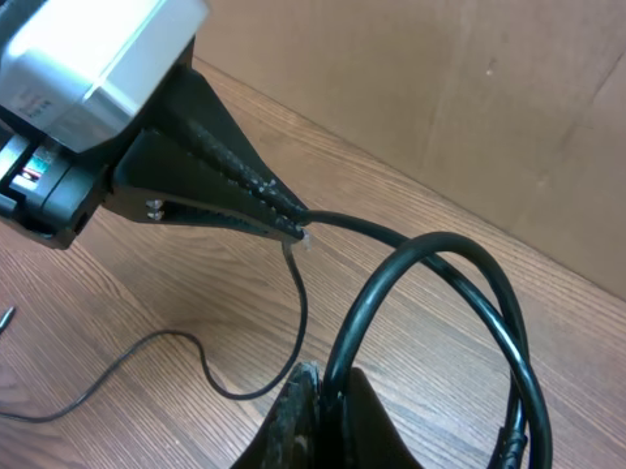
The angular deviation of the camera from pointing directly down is 30°.
